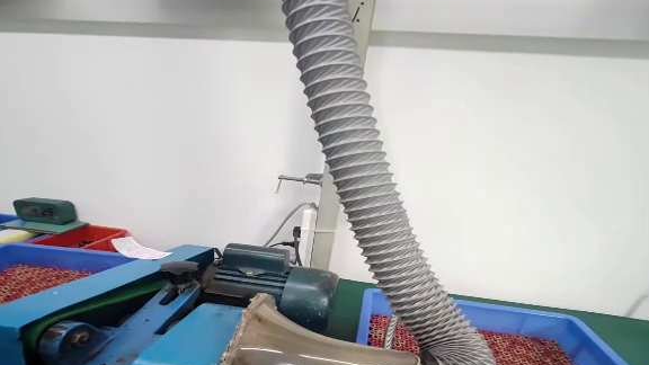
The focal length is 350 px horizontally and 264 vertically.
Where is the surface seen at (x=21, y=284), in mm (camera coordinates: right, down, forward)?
(-625, 271, 653)

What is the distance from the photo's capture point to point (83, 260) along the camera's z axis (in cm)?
71.5

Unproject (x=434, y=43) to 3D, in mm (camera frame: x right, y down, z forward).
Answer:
(197, -316, 749)

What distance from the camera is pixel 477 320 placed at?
1.969ft

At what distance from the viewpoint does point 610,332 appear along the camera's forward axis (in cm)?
76.3

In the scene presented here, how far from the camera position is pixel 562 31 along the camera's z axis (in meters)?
0.737

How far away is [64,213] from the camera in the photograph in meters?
0.941

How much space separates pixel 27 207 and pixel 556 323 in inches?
50.76

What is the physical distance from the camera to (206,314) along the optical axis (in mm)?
330

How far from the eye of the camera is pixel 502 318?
60.2cm

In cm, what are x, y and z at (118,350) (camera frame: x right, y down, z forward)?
(-18.3, 19.5, 26.9)

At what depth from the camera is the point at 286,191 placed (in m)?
0.812

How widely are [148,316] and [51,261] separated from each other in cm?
58.7

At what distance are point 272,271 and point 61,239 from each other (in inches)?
28.51

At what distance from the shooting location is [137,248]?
479mm
